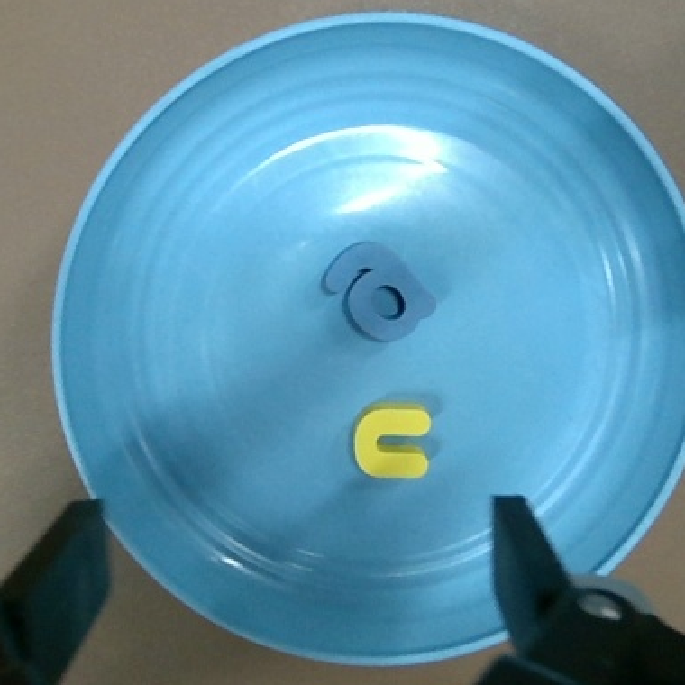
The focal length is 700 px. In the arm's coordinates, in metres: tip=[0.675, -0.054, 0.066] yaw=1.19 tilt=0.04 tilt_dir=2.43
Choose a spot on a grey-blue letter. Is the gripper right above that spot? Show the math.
Grey-blue letter: pixel (379, 294)
Spot straight below the gripper: (309, 424)
Error right in the picture ~ 0.023 m
Error up in the picture ~ 0.043 m
Picture right, in the arm's axes = (cos(yaw), sin(yaw)) = (cos(1.19), sin(1.19)) = (0.372, 0.928)
Picture up, in the arm's axes = (-sin(yaw), cos(yaw)) = (-0.928, 0.372)
Move = error right * picture right + error up * picture up = 0.023 * (0.372, 0.928) + 0.043 * (-0.928, 0.372) = (-0.031, 0.037) m
Goal = tip + move = (0.675, -0.054) + (-0.031, 0.037) = (0.644, -0.017) m
Distance to move = sqrt((-0.031)**2 + 0.037**2) = 0.048 m
Lined up (within 0.02 m)? 0.048 >= 0.02, so no
